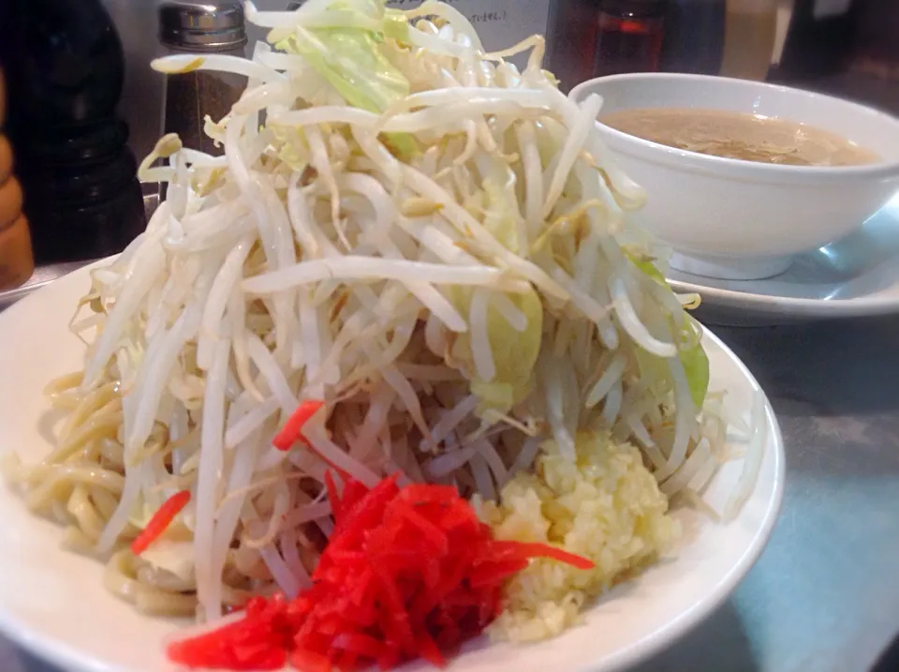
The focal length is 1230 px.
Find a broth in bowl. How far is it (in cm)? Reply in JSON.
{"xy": [740, 136], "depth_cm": 57.9}
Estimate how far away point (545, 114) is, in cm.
37.2
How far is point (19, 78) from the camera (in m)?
0.571
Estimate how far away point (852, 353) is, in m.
0.523
